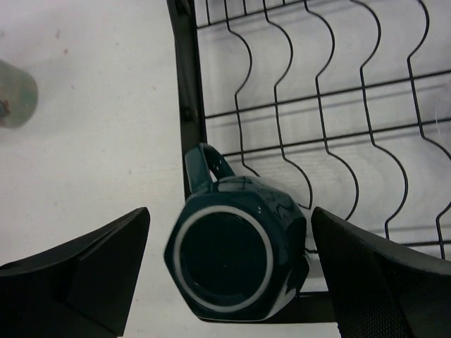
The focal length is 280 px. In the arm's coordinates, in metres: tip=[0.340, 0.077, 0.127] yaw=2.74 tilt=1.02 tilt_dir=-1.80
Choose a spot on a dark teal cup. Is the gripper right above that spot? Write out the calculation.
Dark teal cup: at (235, 258)
Spot straight below the gripper: (228, 206)
Gap right in the image: about 0.008 m
Gap up in the image: about -0.024 m
Image right, in the arm's axes = (cos(yaw), sin(yaw)) = (cos(2.74), sin(2.74)) = (-0.920, 0.391)
Image up, in the arm's axes = (-sin(yaw), cos(yaw)) = (-0.391, -0.920)
Move = gap right * image right + gap up * image up = 0.008 * (-0.920, 0.391) + (-0.024) * (-0.391, -0.920) = (0.002, 0.025) m
New position = tip + move = (0.340, 0.077) + (0.002, 0.025) = (0.342, 0.102) m
Length of the move = sqrt(0.002^2 + 0.025^2) = 0.025 m
Lined up (within 0.02 m)? 0.025 >= 0.02, so no
